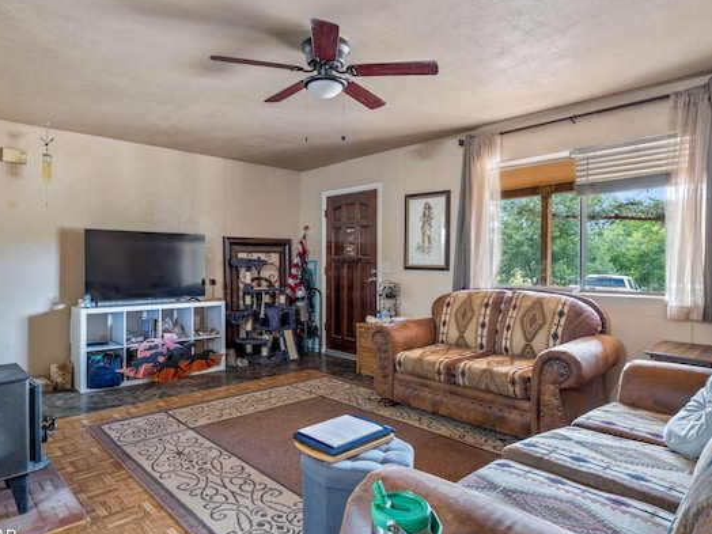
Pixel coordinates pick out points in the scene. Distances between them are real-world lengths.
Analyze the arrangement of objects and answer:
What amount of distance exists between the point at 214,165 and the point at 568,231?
158 inches

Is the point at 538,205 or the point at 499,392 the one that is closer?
the point at 499,392

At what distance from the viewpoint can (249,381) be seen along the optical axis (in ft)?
14.8

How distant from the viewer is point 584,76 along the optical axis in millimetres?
3105

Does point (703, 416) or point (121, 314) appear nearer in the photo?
point (703, 416)

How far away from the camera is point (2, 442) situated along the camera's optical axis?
78.1 inches

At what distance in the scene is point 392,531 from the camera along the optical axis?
0.75 metres

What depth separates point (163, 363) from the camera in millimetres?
4449

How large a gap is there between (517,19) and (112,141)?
4105 millimetres

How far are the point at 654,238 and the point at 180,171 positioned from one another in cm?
472

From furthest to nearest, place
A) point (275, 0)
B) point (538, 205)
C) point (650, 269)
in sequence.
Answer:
point (538, 205) > point (650, 269) > point (275, 0)

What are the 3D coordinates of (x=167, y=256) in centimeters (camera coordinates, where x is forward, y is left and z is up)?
(474, 205, 12)

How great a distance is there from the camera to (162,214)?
5.00 meters

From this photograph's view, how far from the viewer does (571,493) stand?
140 centimetres

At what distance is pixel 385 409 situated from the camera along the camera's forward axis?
3637mm

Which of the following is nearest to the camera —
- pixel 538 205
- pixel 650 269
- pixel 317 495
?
pixel 317 495

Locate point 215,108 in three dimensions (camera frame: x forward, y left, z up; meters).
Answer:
(3.66, 1.17, 1.32)

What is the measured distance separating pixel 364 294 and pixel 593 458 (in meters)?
3.90

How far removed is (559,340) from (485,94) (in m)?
1.93

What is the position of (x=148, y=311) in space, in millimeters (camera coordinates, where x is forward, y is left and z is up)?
(4631, 2206, -477)

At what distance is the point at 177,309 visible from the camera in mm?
4815

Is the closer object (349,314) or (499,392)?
(499,392)

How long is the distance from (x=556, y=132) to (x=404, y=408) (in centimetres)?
265
